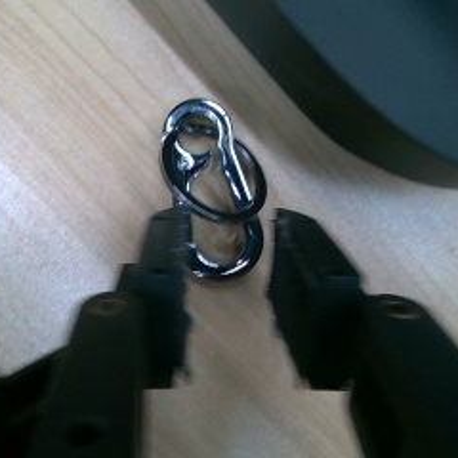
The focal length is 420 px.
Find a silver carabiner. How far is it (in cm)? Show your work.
Position in the image: (184, 165)
Edges: (192, 99), (241, 273)
Size in the image = √((241 − 192)² + (273 − 99)²) = 181 px
Real size ≈ 5.1 cm
Depth = focal length × real size / size in the image = 420 × 5.1 / 181 = 11.8 cm
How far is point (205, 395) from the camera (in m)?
0.124
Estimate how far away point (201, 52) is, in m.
0.115
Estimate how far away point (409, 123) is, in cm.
12.1
